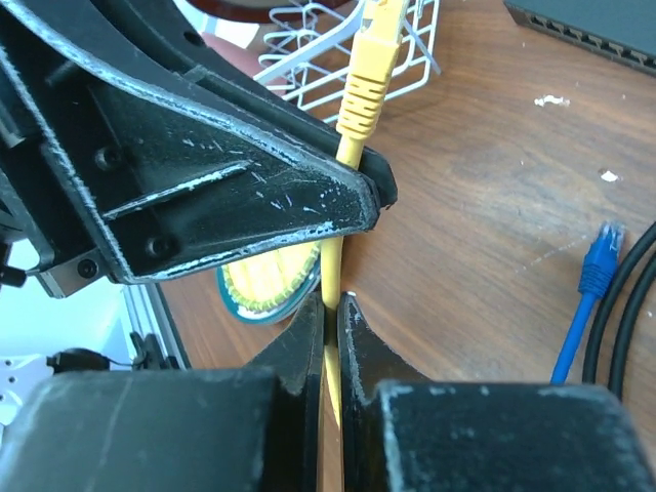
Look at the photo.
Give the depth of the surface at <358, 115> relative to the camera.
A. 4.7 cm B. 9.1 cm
B
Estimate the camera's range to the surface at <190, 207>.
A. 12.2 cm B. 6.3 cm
A
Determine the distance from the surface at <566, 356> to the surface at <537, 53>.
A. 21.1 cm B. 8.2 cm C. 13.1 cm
A
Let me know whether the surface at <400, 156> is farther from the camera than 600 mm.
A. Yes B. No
B
